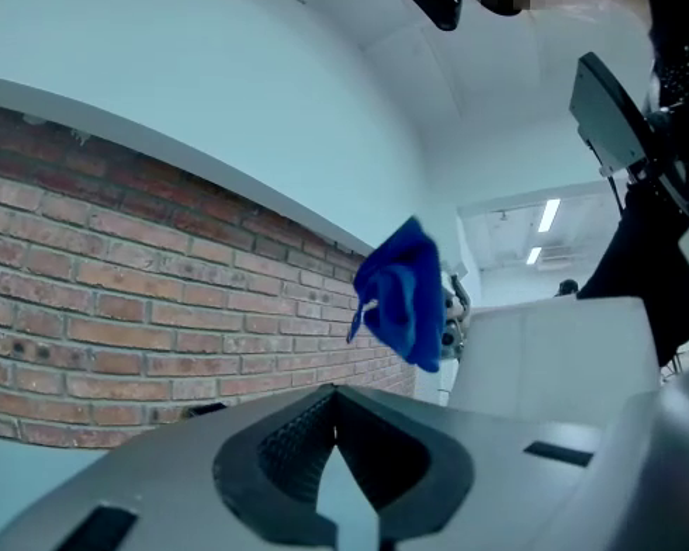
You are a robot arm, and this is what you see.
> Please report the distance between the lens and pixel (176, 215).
Depth: 0.432 meters.
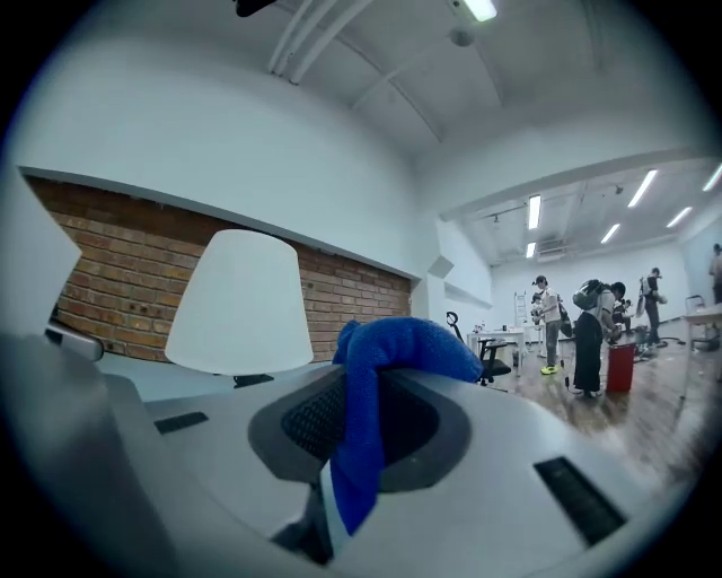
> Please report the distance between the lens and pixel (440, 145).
Depth: 1.722 meters.
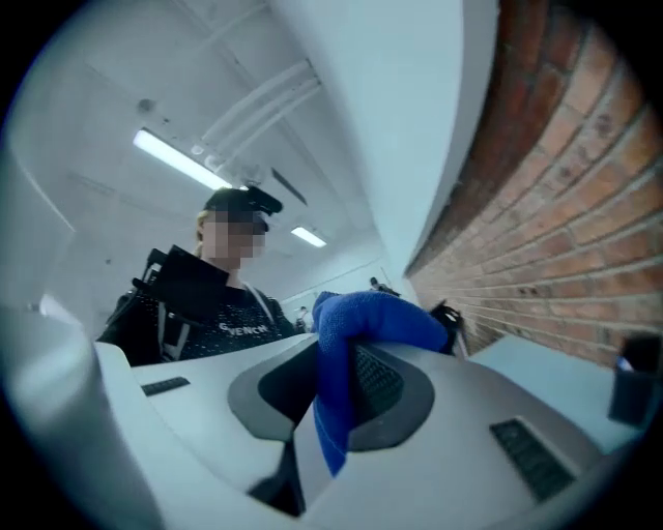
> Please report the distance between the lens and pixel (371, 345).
Depth: 0.083 meters.
